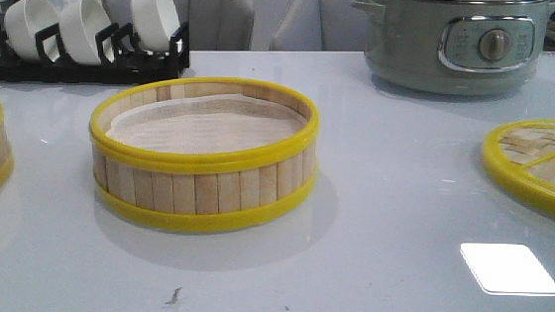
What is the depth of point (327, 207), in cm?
44.1
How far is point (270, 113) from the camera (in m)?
0.554
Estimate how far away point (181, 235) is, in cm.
40.1
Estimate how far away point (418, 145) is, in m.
0.562
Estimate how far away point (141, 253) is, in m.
0.382
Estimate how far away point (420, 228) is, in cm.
41.2
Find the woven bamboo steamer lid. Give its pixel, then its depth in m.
(513, 175), 0.449 m
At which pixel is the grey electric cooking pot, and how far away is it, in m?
(458, 49), 0.636 m
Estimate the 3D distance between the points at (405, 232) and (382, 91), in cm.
37.6
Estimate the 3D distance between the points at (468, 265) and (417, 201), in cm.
9.7
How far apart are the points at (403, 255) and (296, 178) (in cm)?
10.7
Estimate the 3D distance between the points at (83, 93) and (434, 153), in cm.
50.4
